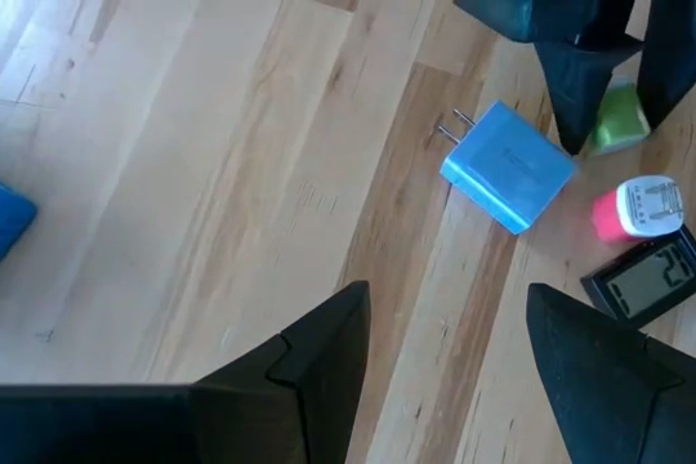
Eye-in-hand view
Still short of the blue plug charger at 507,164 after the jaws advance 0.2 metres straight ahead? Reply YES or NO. NO
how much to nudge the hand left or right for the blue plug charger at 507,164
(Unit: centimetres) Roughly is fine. 4 centimetres to the right
